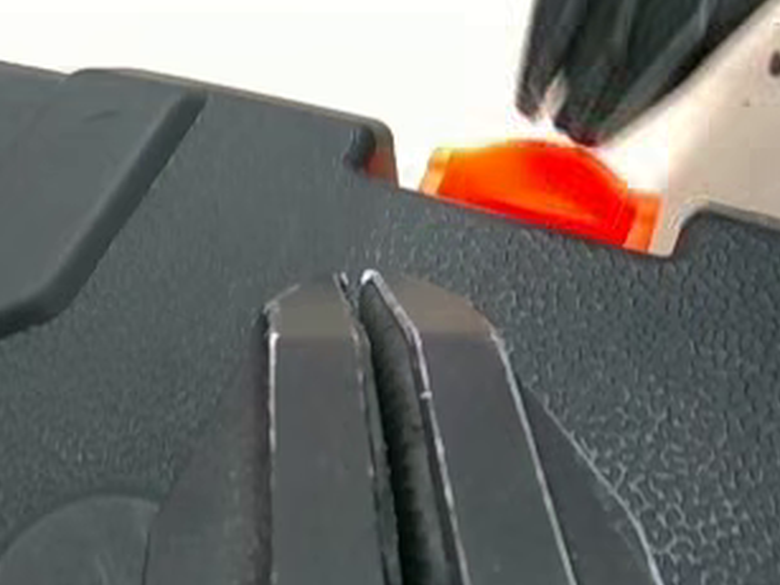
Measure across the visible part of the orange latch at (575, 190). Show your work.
Actual size ≈ 3.1 cm
Endpoints: (434, 151), (660, 214)
Apparent size = √((660 − 434)² + (214 − 151)²) = 235 px
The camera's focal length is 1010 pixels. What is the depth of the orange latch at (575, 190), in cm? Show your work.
Distance from the camera = focal length × actual size ÷ apparent size = 1010 × 3.1 ÷ 235 = 13.3 cm
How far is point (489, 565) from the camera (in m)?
0.059
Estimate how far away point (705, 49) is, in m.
0.124
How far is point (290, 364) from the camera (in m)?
0.072
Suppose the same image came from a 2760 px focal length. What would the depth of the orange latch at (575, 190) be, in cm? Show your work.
Distance from the camera = focal length × actual size ÷ apparent size = 2760 × 3.1 ÷ 235 = 36.4 cm
